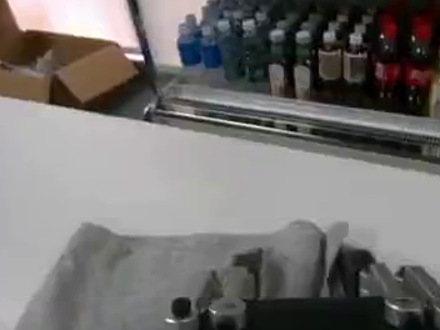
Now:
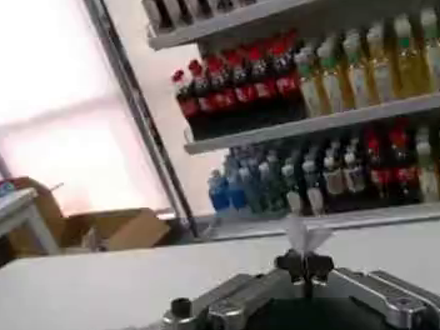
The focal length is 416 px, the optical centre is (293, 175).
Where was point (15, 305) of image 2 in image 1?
out of view
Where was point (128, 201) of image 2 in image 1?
[93, 28]
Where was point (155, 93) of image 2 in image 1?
out of view
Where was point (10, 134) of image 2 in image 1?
out of view
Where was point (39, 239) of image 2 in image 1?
out of view
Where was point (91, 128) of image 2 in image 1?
out of view
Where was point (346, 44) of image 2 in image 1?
out of view
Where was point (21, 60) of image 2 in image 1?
out of view
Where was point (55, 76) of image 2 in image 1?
out of view
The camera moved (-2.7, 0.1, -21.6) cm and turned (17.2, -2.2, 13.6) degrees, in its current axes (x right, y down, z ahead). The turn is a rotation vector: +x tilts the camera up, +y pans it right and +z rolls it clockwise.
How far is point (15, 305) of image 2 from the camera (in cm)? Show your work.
Same point in image 1: out of view, so can't triangulate
Depth by eye ≈ 58.4 cm
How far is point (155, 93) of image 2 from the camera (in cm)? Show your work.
Same point in image 1: out of view, so can't triangulate
Depth by eye ≈ 210.7 cm
